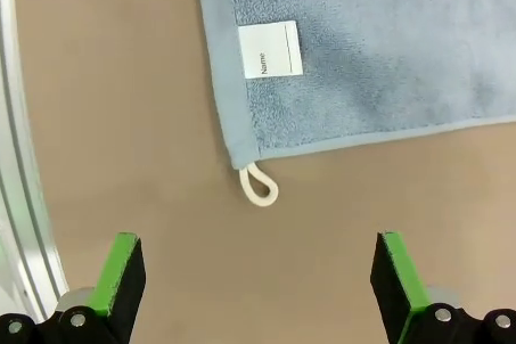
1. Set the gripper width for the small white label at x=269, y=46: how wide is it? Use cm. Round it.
roughly 3 centimeters
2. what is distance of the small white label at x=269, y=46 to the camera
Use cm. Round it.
roughly 24 centimeters
